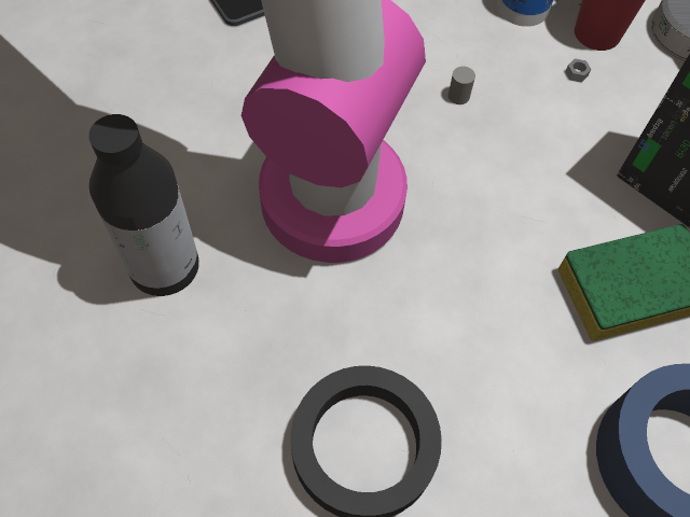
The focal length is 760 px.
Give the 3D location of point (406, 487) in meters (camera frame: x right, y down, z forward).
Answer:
(0.042, 0.156, 0.516)

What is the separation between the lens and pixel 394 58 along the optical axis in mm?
498

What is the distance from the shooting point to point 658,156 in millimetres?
624

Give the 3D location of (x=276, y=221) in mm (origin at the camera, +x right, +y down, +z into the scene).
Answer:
(-55, -30, 604)

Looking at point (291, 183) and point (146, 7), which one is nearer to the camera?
point (291, 183)

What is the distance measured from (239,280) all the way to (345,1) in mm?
264

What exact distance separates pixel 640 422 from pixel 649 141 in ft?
0.777

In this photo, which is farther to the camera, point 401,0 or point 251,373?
point 401,0

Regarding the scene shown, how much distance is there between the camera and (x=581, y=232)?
64.6 centimetres

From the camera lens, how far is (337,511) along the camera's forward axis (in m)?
0.512

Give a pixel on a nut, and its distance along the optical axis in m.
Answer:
(580,67), 0.730 m

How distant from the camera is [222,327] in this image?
1.948ft

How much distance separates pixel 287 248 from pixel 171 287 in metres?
0.098

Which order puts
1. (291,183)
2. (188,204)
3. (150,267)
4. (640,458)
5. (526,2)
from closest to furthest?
(640,458) → (150,267) → (291,183) → (188,204) → (526,2)

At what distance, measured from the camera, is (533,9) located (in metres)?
0.739

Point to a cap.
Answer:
(461, 85)

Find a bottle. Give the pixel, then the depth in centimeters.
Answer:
(141, 208), 49.8 centimeters

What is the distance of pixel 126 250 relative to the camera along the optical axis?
1.781 feet

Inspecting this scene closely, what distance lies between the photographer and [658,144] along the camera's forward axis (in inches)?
24.24

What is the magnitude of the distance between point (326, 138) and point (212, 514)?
271mm
